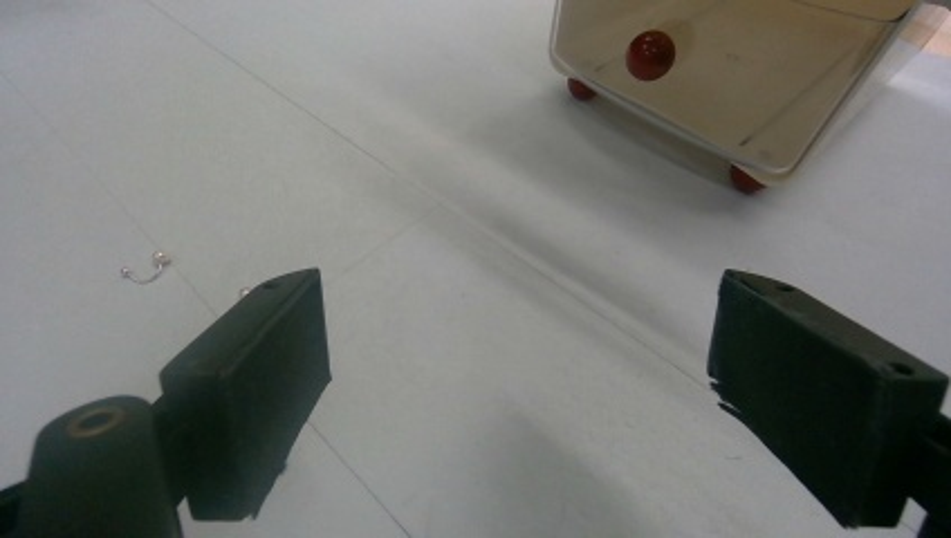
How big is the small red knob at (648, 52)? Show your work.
Actual size ≈ 1.6 cm
Endpoints: (635, 39), (667, 71)
Size in the image = √((667 - 635)² + (71 - 39)²) = 45 px
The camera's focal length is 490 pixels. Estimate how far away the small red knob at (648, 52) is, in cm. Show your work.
Depth = focal length · actual size / size in the image = 490 · 1.6 / 45 = 17.4 cm
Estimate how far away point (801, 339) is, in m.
0.075
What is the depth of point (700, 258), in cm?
19.3
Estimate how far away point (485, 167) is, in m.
0.222
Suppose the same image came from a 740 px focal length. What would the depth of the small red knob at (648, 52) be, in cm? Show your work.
Depth = focal length · actual size / size in the image = 740 · 1.6 / 45 = 26.3 cm
